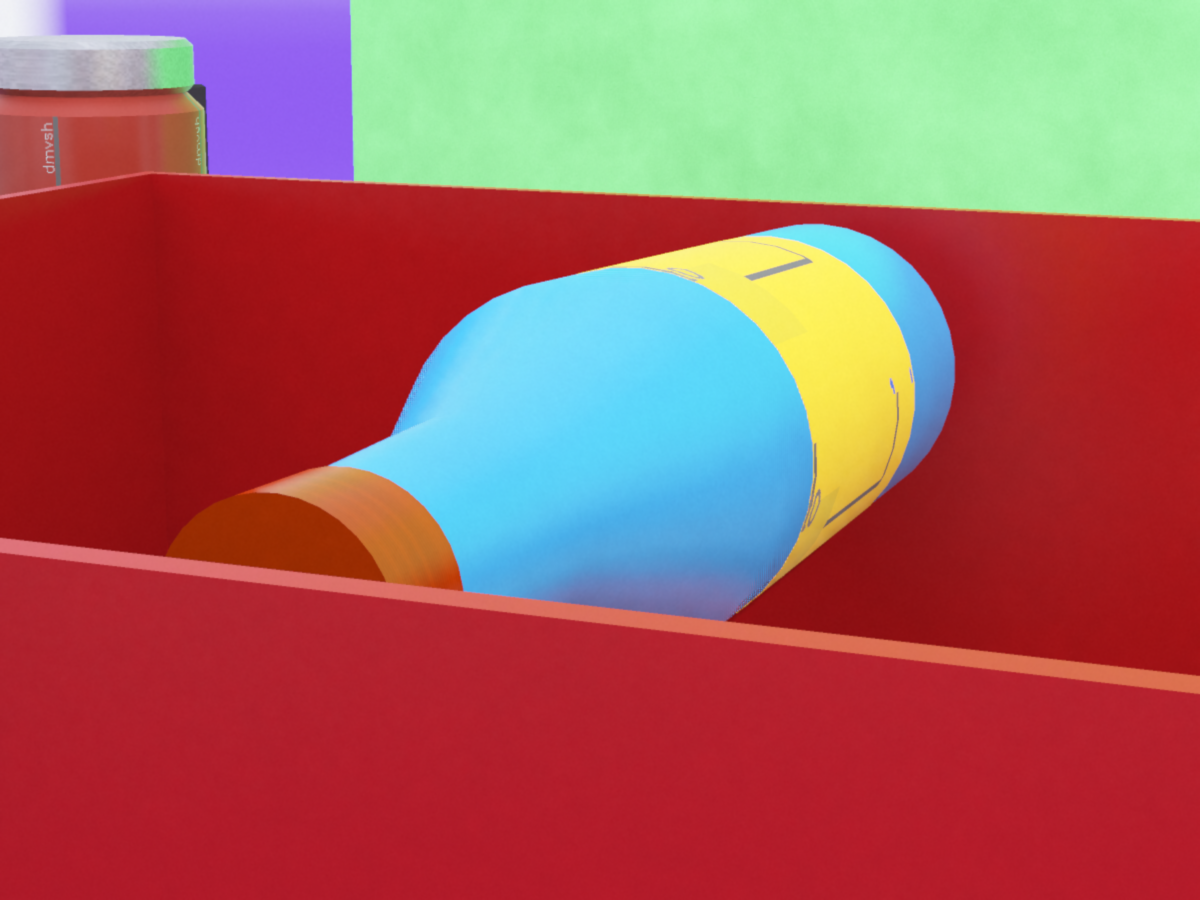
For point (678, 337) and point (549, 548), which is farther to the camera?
point (678, 337)

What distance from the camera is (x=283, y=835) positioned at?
7.10 inches

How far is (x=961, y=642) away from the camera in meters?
0.466

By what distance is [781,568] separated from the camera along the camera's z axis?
329mm

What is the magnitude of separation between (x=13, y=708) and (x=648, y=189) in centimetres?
83.7

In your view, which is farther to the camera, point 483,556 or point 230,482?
point 230,482

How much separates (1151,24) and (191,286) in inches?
18.38

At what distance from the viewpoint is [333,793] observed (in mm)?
178

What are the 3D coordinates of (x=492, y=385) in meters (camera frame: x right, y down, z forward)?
(-0.014, -0.009, 0.281)

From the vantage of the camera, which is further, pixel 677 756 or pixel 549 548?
pixel 549 548

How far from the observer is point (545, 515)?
261 mm

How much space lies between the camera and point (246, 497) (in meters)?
0.226

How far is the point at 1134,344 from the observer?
1.440 feet

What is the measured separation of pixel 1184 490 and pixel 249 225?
0.225m

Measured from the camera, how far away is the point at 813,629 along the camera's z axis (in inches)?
18.78

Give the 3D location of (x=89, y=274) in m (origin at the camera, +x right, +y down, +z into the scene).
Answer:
(-0.119, -0.041, 0.489)

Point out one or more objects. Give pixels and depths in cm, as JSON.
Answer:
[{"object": "bottle", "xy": [630, 434], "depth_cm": 28.2}]

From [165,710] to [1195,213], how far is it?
0.715 m
